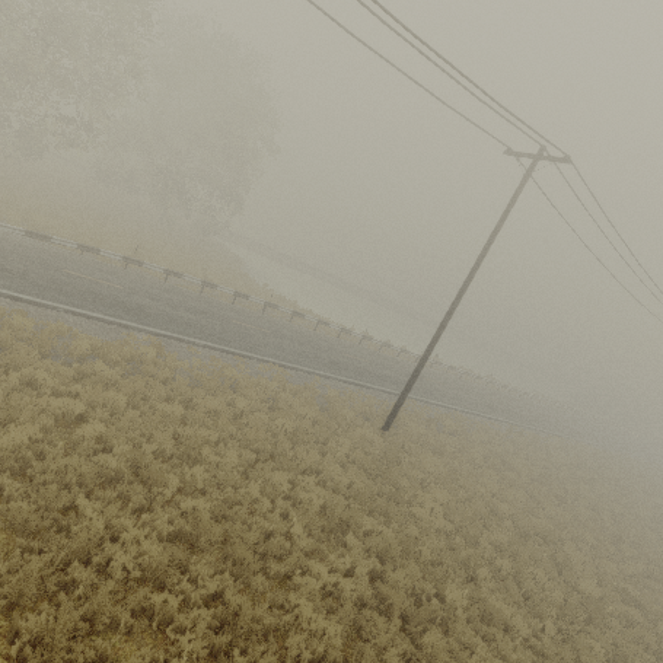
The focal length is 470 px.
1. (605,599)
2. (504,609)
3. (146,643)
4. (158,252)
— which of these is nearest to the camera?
(146,643)

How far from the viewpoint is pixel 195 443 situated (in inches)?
445

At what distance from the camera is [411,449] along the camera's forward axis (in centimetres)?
1792

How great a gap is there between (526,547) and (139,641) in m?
11.2

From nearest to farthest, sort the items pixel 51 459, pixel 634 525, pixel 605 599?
pixel 51 459, pixel 605 599, pixel 634 525

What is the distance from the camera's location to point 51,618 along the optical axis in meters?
6.15

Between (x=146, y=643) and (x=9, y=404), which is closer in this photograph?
(x=146, y=643)

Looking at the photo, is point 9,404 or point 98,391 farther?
point 98,391

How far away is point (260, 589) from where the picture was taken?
8.52 m

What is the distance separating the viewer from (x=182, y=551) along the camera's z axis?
8.81 m

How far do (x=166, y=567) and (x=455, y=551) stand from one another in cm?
816

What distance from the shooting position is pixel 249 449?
42.7 ft

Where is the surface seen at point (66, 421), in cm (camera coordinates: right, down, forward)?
(-596, 202, 1070)

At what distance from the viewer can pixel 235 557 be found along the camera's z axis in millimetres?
8556

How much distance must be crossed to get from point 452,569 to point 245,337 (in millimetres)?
13153

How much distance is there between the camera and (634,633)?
1236 centimetres

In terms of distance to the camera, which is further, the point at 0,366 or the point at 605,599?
the point at 605,599

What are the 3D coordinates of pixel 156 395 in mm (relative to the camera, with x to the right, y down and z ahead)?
(-4812, 1754, 13037)
